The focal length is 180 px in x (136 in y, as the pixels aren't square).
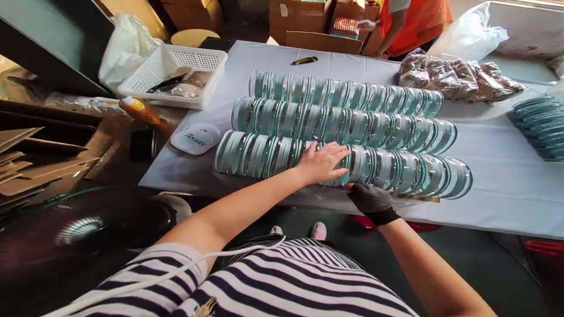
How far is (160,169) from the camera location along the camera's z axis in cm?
69.8

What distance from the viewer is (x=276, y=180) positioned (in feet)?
1.224

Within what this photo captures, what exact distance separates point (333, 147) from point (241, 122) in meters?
0.284

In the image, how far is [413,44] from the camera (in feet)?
3.684

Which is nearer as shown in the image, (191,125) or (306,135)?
(306,135)

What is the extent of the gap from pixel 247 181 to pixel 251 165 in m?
0.116

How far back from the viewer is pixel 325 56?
101.9cm

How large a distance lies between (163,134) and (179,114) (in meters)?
0.170

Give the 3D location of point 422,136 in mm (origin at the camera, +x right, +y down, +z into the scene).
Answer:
(420, -87, 502)

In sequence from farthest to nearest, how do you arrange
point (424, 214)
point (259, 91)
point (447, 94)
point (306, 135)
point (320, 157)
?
point (447, 94) > point (424, 214) > point (259, 91) > point (306, 135) > point (320, 157)

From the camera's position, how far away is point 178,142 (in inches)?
30.10

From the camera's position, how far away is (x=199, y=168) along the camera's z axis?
0.738 m

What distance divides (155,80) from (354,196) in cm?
103.1

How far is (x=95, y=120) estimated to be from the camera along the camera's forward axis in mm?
770

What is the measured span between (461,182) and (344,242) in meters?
1.411

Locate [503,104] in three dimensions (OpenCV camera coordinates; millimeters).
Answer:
(1217, -389, 869)

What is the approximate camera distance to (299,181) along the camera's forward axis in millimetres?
384

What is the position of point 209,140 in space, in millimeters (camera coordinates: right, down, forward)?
(-281, -98, 754)

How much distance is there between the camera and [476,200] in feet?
2.416

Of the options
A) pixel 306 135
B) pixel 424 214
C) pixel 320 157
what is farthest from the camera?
pixel 424 214

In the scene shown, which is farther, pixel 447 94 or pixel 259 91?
pixel 447 94

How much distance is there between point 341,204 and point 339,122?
330 millimetres
